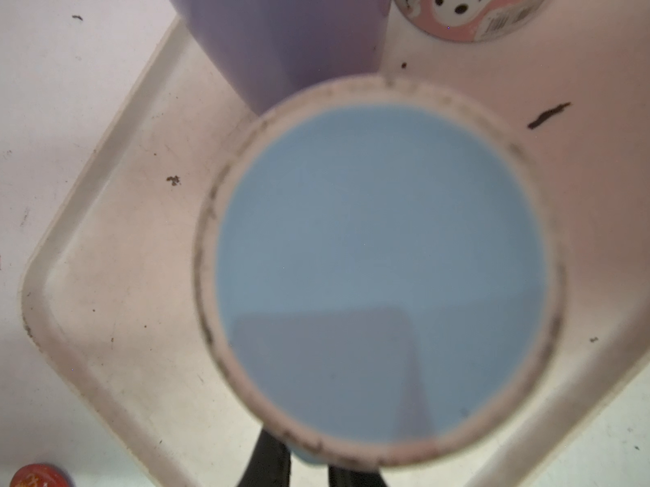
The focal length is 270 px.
### distance the surface at (x=595, y=435) and the surface at (x=42, y=427)
(in centimeters)
32.0 cm

### Which is at less depth: the surface at (x=545, y=38) or the surface at (x=42, y=427)?
the surface at (x=545, y=38)

### Tell me how far it is between the surface at (x=545, y=38) and the surface at (x=131, y=18). (in centimeters)
22.9 cm

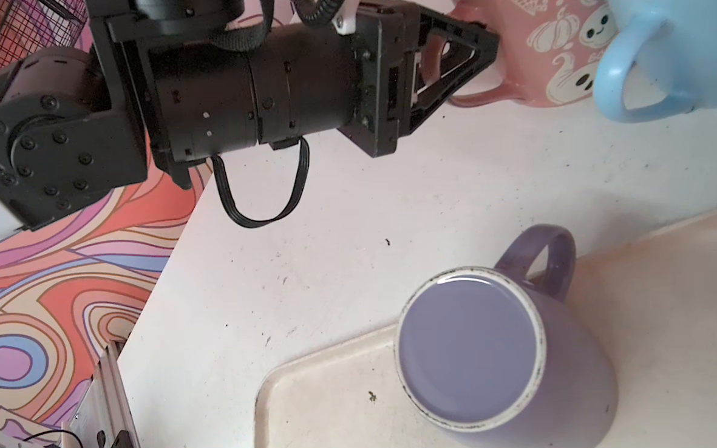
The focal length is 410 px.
### distance the surface at (x=507, y=25) and the surface at (x=676, y=193)
(in centimeters)
12.8 cm

### Which is at less depth: the surface at (x=628, y=351) or the surface at (x=55, y=60)?
the surface at (x=55, y=60)

### Tell me how far it is between the surface at (x=628, y=351) and the surface at (x=55, y=60). (in centimeters)
32.6 cm

